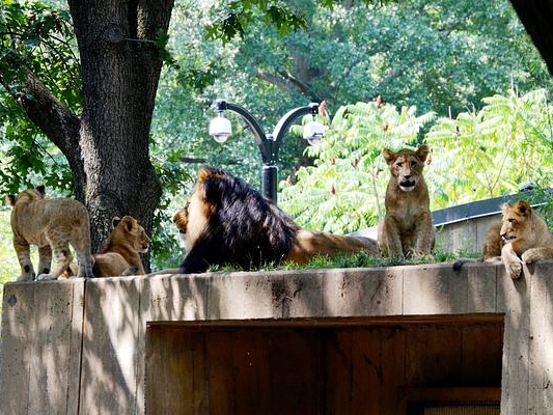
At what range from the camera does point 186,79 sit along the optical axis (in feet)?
72.4

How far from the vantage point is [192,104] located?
5058 cm

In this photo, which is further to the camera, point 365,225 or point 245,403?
point 365,225

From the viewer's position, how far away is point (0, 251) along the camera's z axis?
136 ft

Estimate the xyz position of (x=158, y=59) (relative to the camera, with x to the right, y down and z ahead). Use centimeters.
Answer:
(-105, -132, 1951)

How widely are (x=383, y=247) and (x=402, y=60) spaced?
113 ft

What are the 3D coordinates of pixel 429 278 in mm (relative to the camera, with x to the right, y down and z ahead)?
(884, 412, 12672)

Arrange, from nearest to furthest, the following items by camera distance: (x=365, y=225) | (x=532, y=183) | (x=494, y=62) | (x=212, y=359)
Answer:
(x=212, y=359)
(x=532, y=183)
(x=365, y=225)
(x=494, y=62)

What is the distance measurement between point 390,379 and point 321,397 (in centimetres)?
100

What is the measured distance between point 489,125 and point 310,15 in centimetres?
2300

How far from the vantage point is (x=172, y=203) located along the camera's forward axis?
4709 cm

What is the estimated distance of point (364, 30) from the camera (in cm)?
5070

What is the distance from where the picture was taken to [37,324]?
670 inches

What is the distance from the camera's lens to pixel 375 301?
1323 cm

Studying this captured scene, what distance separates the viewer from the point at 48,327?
16.9 meters

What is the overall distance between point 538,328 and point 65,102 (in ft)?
40.1

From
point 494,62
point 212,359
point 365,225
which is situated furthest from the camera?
point 494,62

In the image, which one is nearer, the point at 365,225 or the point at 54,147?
the point at 365,225

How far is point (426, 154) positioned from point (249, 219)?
1937mm

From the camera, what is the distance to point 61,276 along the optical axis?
18.4m

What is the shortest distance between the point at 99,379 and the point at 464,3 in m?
36.3

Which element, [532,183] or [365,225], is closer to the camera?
[532,183]

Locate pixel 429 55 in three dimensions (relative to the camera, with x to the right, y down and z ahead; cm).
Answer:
(347, -346, 4980)
